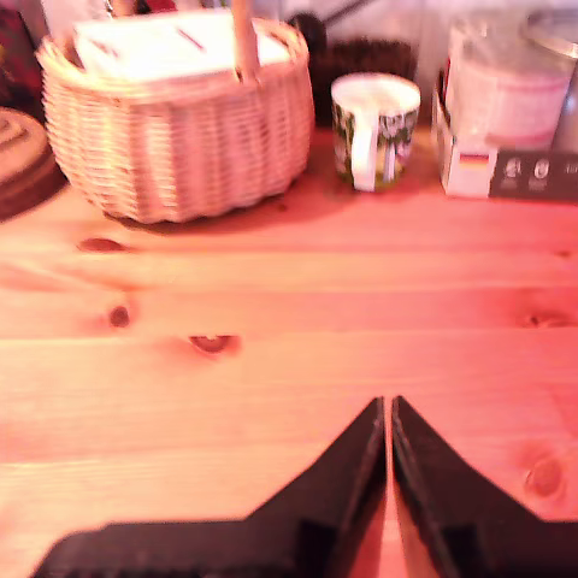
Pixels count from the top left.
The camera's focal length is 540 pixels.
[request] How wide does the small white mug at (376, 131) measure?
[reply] 7.3 cm
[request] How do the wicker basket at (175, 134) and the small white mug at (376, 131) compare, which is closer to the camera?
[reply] The wicker basket
